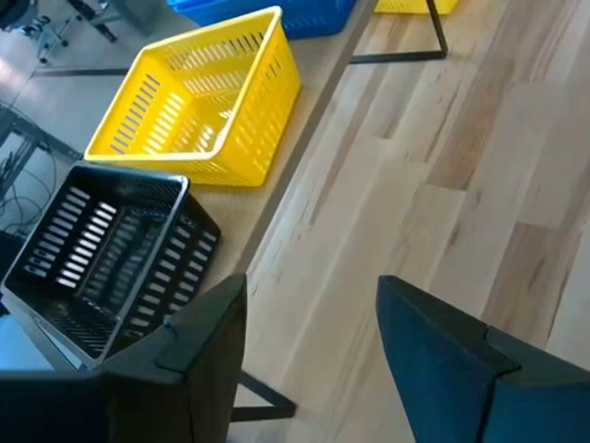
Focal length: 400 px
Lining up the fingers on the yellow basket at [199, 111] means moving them nine centimetres to the left and three centimetres up.
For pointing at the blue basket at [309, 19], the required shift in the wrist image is up.
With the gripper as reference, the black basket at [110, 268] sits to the left.
